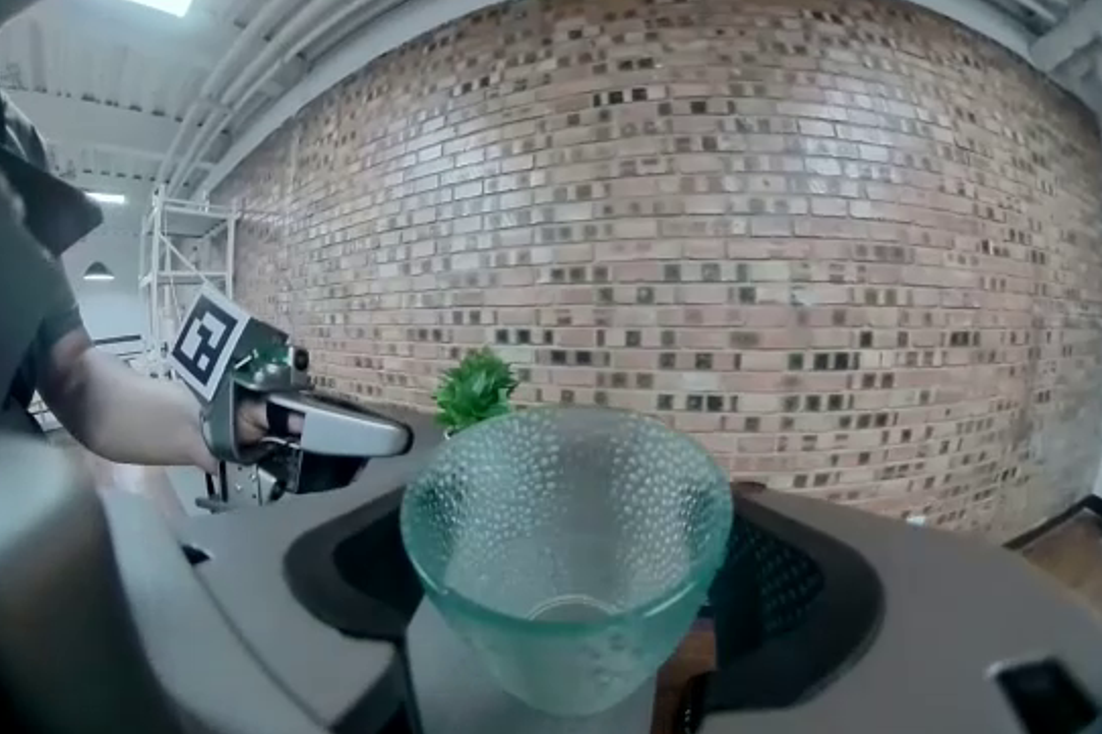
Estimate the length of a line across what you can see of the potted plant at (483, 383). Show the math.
Actual size ~ 17.8 cm
Endpoints: (437, 402), (511, 372)
Size in the image = sqrt((511 - 437)**2 + (402 - 372)**2) = 80 px
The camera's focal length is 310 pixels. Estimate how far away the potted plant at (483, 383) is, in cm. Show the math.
Depth = focal length * actual size / size in the image = 310 * 17.8 / 80 = 69.0 cm
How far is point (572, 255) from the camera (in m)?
0.872
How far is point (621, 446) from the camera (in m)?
0.086
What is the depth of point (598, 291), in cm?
85.9
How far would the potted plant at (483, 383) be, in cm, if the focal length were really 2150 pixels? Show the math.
Depth = focal length * actual size / size in the image = 2150 * 17.8 / 80 = 478.4 cm
